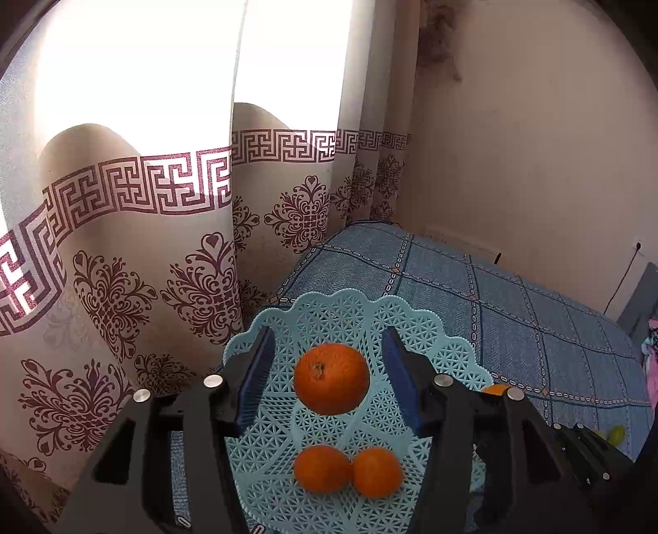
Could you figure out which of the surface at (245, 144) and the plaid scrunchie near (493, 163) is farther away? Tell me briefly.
The camera can't see the plaid scrunchie from here.
For the surface at (137, 331) and the patterned curtain near (123, 246), whose distance to the camera is larger? Use a full sentence.
Given the surface at (137, 331) and the patterned curtain near (123, 246), the farther one from the lens is the surface at (137, 331).
What is the distance between the camera and the rough-skinned orange near (331, 378)? Use a full sentence.
The camera is separated from the rough-skinned orange near (331, 378) by 10.3 centimetres.
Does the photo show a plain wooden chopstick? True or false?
False.
Where in the image can you see the light blue lattice basket?
(349, 297)
